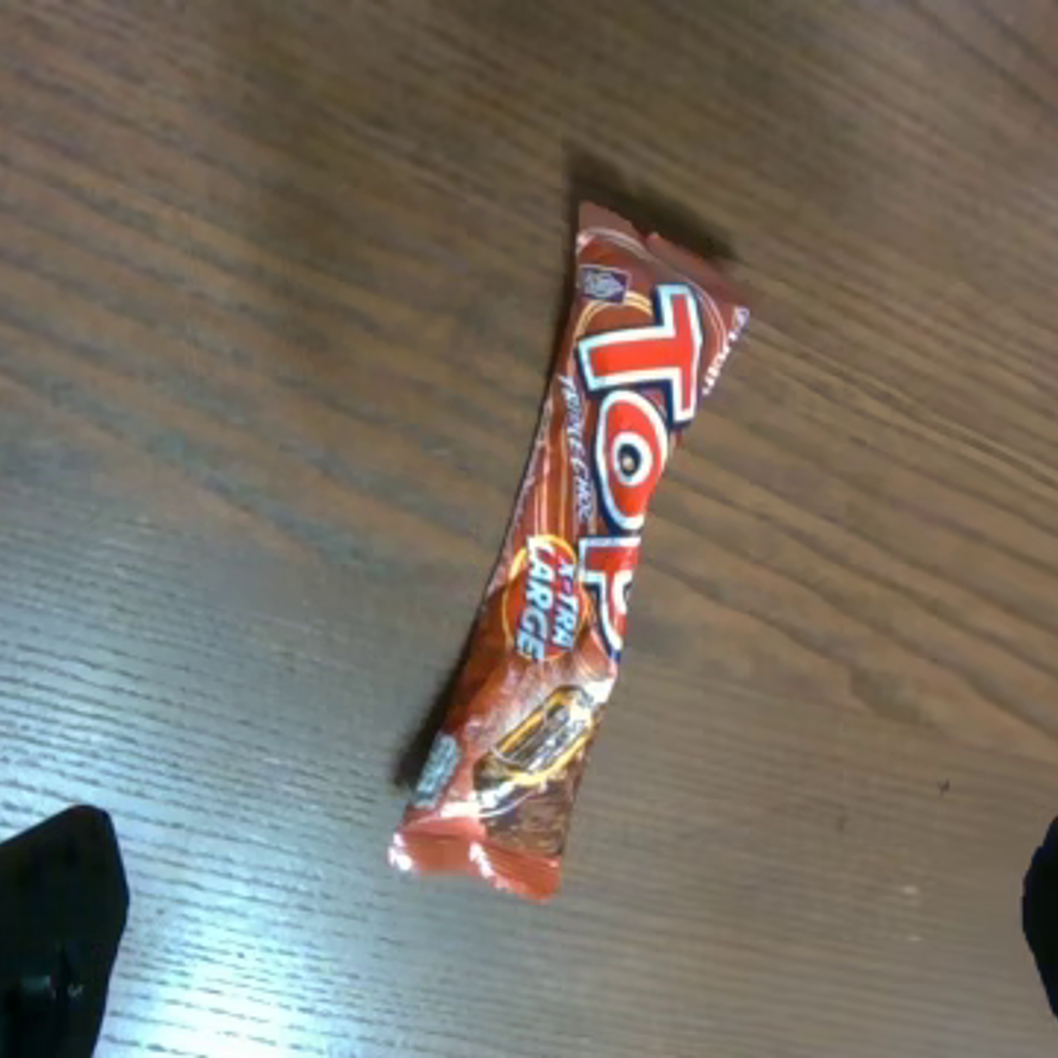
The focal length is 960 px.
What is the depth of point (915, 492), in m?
0.29
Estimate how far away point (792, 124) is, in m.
0.26
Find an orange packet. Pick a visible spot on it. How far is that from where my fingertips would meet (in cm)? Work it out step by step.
Where the fingertips would meet: at (559, 869), depth: about 9.5 cm
Orange packet: at (656, 318), depth: about 22.4 cm
Ahead = object depth - fingertip depth = 22.4 - 9.5 = 12.9 cm
Right of the fingertips: about 2.1 cm
Down from the fingertips: about -8.3 cm
Total distance = sqrt(ahead^2 + right^2 + down^2) = sqrt(12.9^2 + 2.1^2 + (-8.3)^2) = 15.5 cm
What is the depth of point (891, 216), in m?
0.28
